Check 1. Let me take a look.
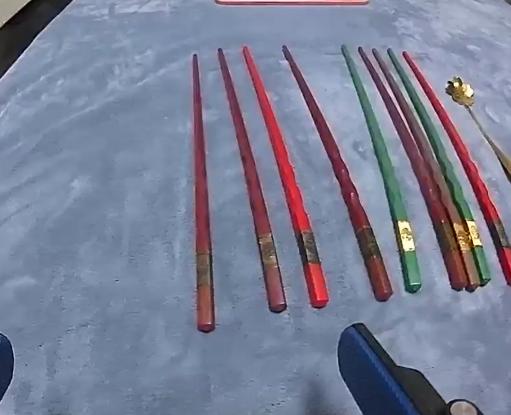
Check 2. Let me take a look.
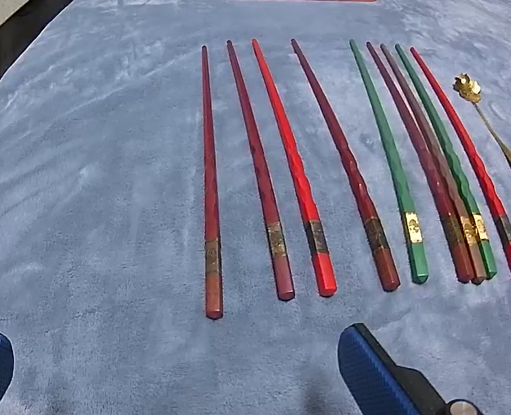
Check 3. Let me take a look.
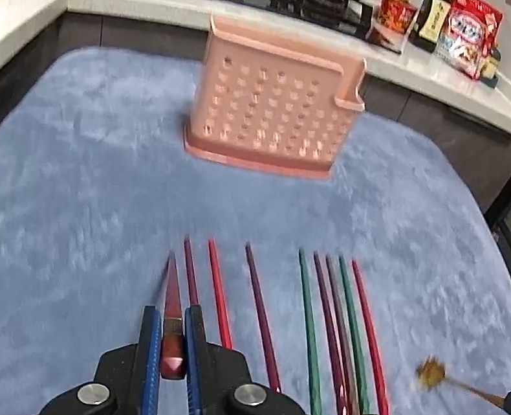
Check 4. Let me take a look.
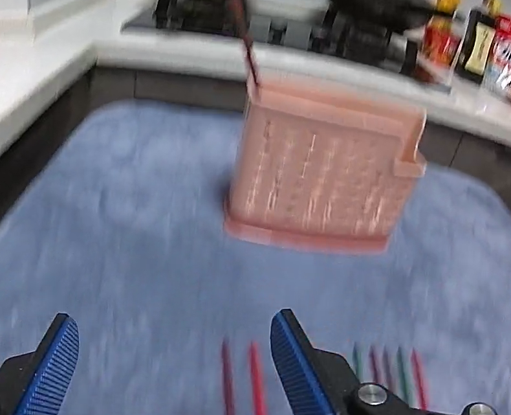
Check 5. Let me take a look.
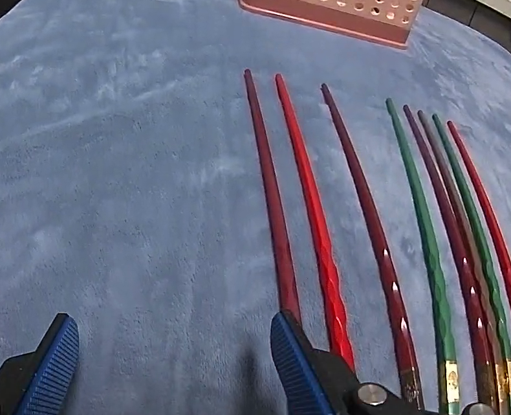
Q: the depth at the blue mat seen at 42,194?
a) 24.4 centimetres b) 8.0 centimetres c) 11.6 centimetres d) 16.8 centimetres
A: d
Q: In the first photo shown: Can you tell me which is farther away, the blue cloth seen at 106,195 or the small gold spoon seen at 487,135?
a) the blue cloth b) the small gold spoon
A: b
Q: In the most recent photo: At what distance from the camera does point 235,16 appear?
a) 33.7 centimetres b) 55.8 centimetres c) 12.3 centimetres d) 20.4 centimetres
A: a
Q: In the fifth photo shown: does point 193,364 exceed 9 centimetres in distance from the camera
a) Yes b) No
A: a
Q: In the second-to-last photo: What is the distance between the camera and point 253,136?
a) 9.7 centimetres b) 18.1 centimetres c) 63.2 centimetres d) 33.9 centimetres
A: d
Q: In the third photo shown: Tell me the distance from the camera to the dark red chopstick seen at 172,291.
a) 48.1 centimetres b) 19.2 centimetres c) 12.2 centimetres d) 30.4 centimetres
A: d
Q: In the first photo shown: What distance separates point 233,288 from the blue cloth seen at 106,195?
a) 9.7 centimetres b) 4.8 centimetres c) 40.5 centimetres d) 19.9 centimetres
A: a
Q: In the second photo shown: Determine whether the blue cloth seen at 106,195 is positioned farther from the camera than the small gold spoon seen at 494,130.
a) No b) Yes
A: a
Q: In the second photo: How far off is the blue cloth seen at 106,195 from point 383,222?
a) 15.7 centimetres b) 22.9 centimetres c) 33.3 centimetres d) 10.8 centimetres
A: a
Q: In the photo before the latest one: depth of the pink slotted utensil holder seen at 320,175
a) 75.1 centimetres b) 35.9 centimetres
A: b
